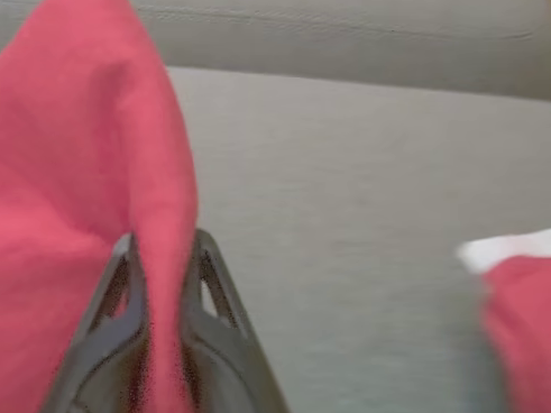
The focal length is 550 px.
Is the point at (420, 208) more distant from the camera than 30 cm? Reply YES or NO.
NO.

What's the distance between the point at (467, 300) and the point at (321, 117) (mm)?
119 mm.

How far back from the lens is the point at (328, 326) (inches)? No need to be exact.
8 in.

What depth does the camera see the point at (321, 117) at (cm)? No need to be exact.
30 cm.

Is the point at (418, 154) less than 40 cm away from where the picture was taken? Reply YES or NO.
YES.

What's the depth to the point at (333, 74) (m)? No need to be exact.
0.44 m.

